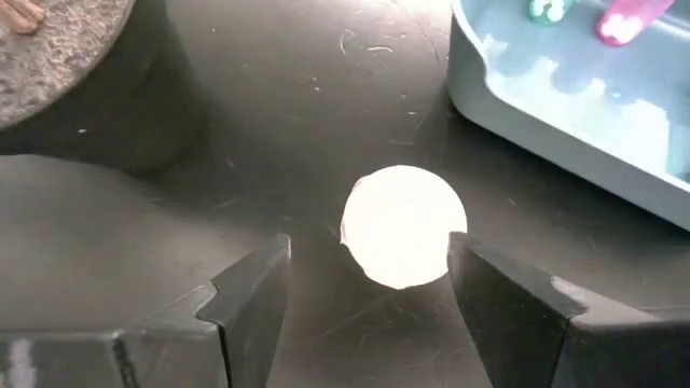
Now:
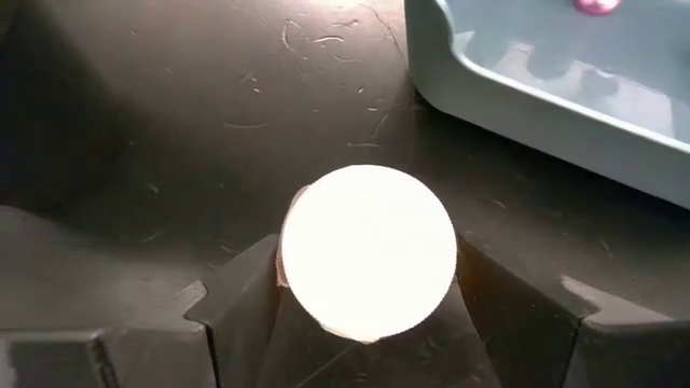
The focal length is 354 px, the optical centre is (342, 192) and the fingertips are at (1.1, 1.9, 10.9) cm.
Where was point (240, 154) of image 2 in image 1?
[302, 143]
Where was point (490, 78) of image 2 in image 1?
[515, 107]
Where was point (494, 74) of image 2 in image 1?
[519, 104]
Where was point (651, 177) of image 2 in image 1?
[635, 190]
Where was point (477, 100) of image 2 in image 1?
[501, 117]
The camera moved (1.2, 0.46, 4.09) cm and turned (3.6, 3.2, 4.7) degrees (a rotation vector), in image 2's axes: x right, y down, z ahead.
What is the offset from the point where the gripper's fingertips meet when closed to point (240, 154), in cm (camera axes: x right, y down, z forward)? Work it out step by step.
Same point in image 1: (302, 143)
Lens distortion: small
With the camera's turn undone = (302, 143) rotated by (-3.6, -3.2, -4.7) degrees = (279, 169)
Shift in x = 279 − 240 = 39 px
Pixels from centre = 279 − 342 = -63 px
Depth = (focal length × move right − pixels from centre × move ahead) / shift = (354 × 1.2 − (-63) × 4.09) / 39 = (424.8 − (-257.67)) / 39 = 682.47 / 39 = 17.5 cm
Right of the camera = (x − centre x) × depth / focal length = (240 − 342) × 17.5 / 354 = -5.0 cm
Down from the camera = (y − centre y) × depth / focal length = (154 − 192) × 17.5 / 354 = -1.9 cm
From the fingertips = (right, down, depth) − fingertips = (-5.0, -1.9, 17.5) − (1.1, 1.9, 10.9) = (-6.1, -3.8, 6.6) cm
Between the fingers? no
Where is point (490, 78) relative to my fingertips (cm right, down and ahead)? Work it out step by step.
Same point in image 1: (515, 107)
Lens distortion: small
With the camera's turn undone = (515, 107) rotated by (-3.6, -3.2, -4.7) degrees = (483, 119)
Shift in y = 119 − 78 = 41 px
Pixels from centre = 119 − 192 = -73 px
Depth = (focal length × move down − pixels from centre × move ahead) / shift = (354 × 0.46 − (-73) × 4.09) / 41 = (162.84 − (-298.57)) / 41 = 461.41 / 41 = 11.3 cm
Right of the camera = (x − centre x) × depth / focal length = (490 − 342) × 11.3 / 354 = 4.7 cm
Down from the camera = (y − centre y) × depth / focal length = (78 − 192) × 11.3 / 354 = -3.6 cm
From the fingertips = (right, down, depth) − fingertips = (4.7, -3.6, 11.3) − (1.1, 1.9, 10.9) = (3.6, -5.5, 0.4) cm
Between the fingers? no
